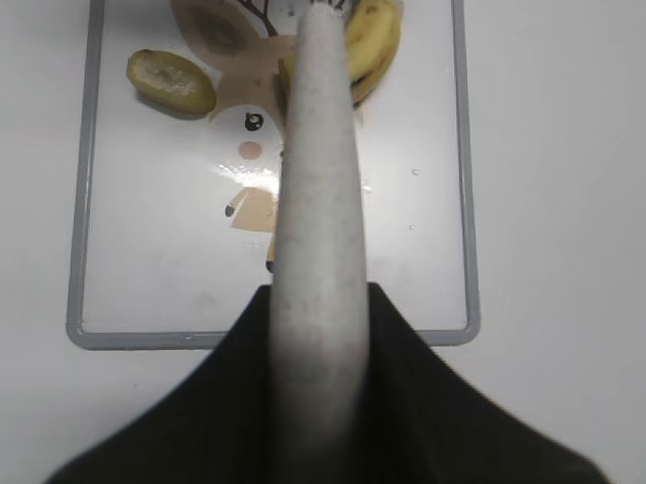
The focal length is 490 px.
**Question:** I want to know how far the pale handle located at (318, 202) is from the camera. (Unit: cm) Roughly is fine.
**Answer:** 9 centimetres

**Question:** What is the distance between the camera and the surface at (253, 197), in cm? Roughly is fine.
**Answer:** 27 centimetres

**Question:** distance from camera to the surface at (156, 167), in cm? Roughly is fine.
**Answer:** 27 centimetres

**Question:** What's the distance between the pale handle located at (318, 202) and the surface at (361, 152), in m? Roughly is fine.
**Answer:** 0.19 metres

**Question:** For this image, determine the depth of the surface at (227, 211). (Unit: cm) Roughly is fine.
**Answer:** 27 centimetres

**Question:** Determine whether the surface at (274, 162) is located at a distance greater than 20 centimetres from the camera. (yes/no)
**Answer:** yes

